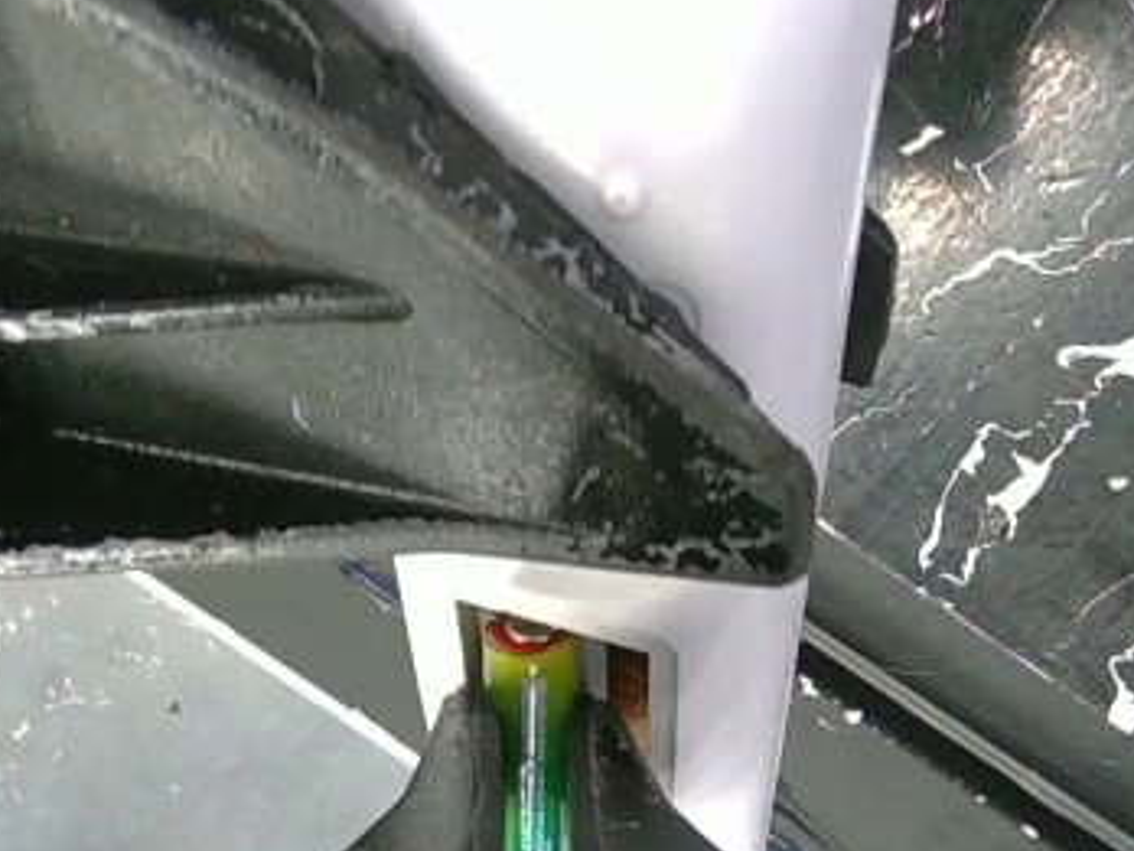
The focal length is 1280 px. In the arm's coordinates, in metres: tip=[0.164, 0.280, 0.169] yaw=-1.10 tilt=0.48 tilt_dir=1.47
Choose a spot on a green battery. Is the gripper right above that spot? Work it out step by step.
Green battery: pixel (529, 663)
Spot straight below the gripper: (545, 727)
Gap right in the picture ≈ 0.003 m
Gap up in the picture ≈ 0.017 m
Picture right, in the arm's axes = (cos(yaw), sin(yaw)) = (cos(-1.10), sin(-1.10)) = (0.454, -0.891)
Picture up, in the arm's axes = (-sin(yaw), cos(yaw)) = (0.891, 0.454)
Move = gap right * picture right + gap up * picture up = 0.003 * (0.454, -0.891) + 0.017 * (0.891, 0.454) = (0.017, 0.005) m
New position = tip + move = (0.164, 0.280) + (0.017, 0.005) = (0.181, 0.285) m
Length of the move = sqrt(0.017^2 + 0.005^2) = 0.018 m
Lined up (within 0.02 m)? 0.018 < 0.02, so yes
